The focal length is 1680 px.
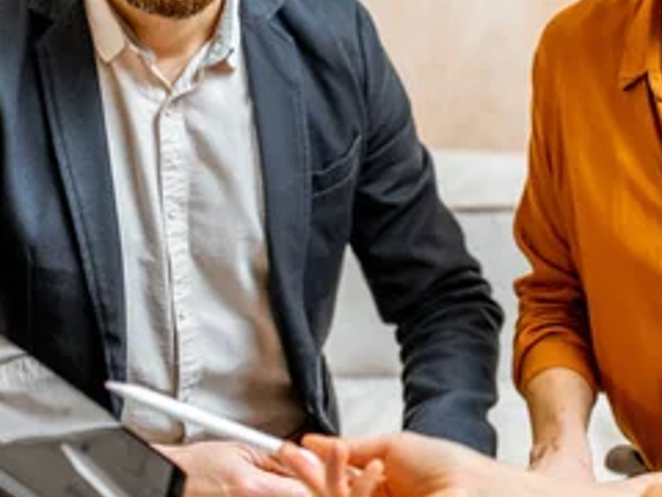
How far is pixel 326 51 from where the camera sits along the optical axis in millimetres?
2017

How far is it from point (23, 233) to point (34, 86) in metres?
0.17

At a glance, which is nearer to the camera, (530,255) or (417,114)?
(530,255)

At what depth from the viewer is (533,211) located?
1.92m

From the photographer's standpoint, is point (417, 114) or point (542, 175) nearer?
point (542, 175)

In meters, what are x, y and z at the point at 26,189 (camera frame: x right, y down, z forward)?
(-0.34, -0.07, 1.88)

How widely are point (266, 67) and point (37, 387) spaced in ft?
2.95

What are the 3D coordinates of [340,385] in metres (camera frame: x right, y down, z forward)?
(0.01, 0.20, 2.51)

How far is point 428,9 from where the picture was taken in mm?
2627

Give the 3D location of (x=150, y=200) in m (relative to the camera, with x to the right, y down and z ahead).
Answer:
(-0.21, -0.06, 1.93)

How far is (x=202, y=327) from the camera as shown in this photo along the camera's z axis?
6.43 feet

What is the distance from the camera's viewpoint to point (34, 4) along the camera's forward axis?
1.93 m

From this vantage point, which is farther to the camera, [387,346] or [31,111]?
[387,346]

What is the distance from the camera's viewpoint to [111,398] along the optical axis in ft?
6.31

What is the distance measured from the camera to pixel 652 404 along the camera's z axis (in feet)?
5.91

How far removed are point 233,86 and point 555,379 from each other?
51cm

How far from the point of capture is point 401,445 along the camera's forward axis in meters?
1.24

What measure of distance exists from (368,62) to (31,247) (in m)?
0.47

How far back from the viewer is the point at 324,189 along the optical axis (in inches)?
78.3

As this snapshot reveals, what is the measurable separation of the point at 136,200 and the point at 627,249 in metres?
0.57

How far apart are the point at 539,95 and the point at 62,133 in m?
0.54
